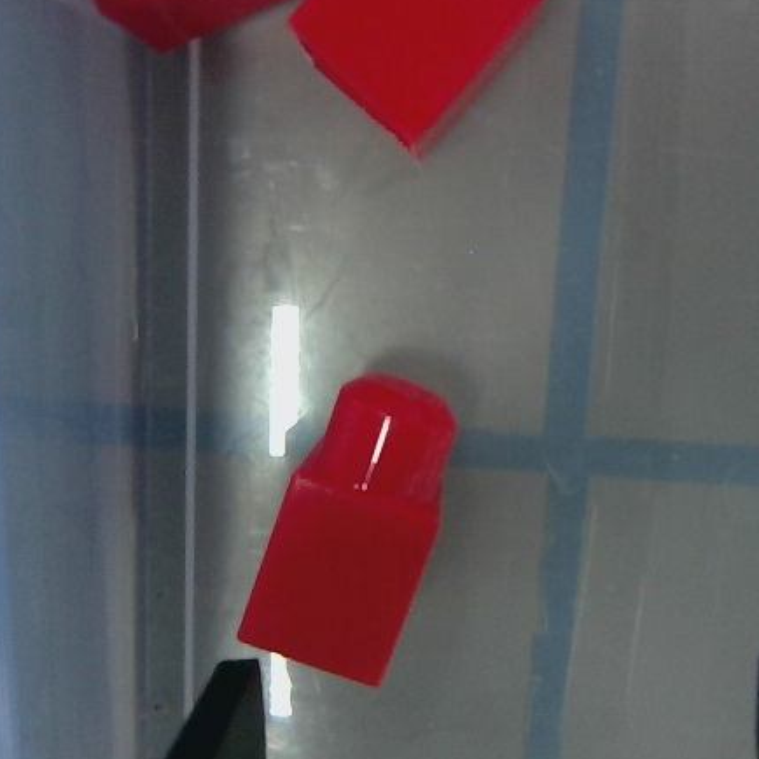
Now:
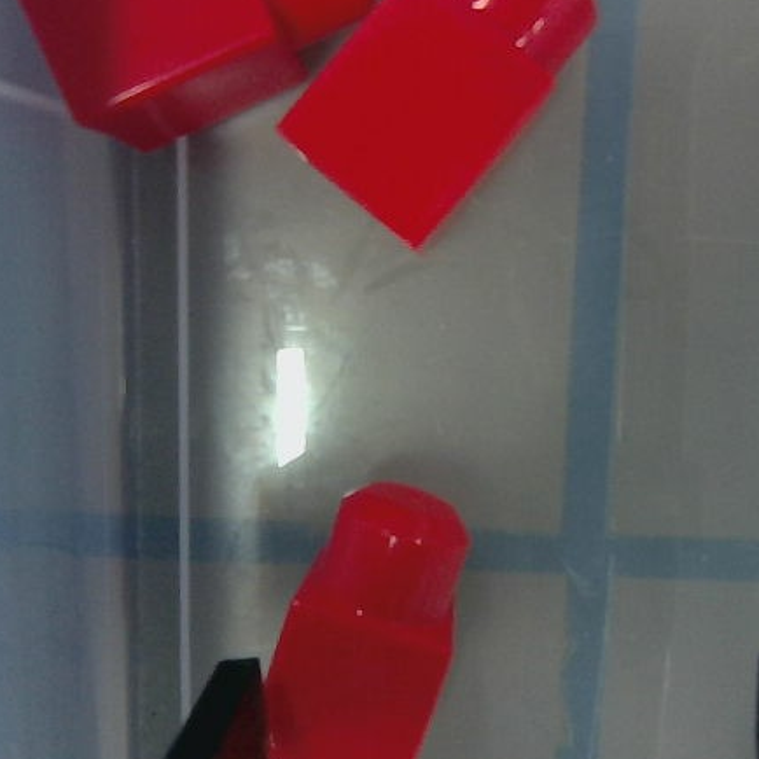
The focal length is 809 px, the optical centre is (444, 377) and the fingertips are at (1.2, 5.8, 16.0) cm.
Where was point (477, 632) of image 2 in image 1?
[460, 523]
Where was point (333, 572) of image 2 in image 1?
[331, 450]
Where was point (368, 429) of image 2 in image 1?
[364, 326]
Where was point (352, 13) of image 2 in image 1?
out of view
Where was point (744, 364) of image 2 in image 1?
[725, 278]
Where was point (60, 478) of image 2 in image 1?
[77, 367]
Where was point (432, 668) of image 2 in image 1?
[420, 541]
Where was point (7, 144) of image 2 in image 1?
[34, 31]
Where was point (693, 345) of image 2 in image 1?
[676, 257]
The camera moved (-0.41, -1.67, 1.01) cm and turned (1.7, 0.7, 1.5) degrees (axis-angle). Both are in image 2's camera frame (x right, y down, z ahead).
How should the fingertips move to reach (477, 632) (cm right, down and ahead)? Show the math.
Match in image 1: (460, 523)
Lens distortion: small
Without the rotation = (460, 523) rotated by (-1.7, -0.7, -1.5) degrees = (454, 548)
Shift in y = 548 - 632 = -84 px
Pixels from centre = 548 - 377 = 171 px
Depth = (focal length * move down - pixels from centre * move ahead) / shift = (809 * (-1.67) - 171 * 1.01) / (-84) = (-1351.03 - 172.71) / (-84) = -1523.74 / (-84) = 18.1 cm
Right of the camera = (x - centre x) * depth / focal length = (477 - 444) * 18.1 / 809 = 0.7 cm
Down from the camera = (y - centre y) * depth / focal length = (632 - 377) * 18.1 / 809 = 5.7 cm
Offset = (right, down, depth) - fingertips = (0.7, 5.7, 18.1) - (1.2, 5.8, 16.0) = (-0.5, -0.1, 2.1) cm
Between the fingers? no
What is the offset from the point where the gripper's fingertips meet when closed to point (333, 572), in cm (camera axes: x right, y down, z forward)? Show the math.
Match in image 1: (331, 450)
Lens distortion: small
Without the rotation = (331, 450) rotated by (-1.7, -0.7, -1.5) degrees = (323, 478)
Shift in y = 478 - 572 = -94 px
Pixels from centre = 478 - 377 = 101 px
Depth = (focal length * move down - pixels from centre * move ahead) / shift = (809 * (-1.67) - 101 * 1.01) / (-94) = (-1351.03 - 102.01) / (-94) = -1453.04 / (-94) = 15.5 cm
Right of the camera = (x - centre x) * depth / focal length = (333 - 444) * 15.5 / 809 = -2.1 cm
Down from the camera = (y - centre y) * depth / focal length = (572 - 377) * 15.5 / 809 = 3.7 cm
Offset = (right, down, depth) - fingertips = (-2.1, 3.7, 15.5) - (1.2, 5.8, 16.0) = (-3.3, -2.1, -0.5) cm
Between the fingers? no
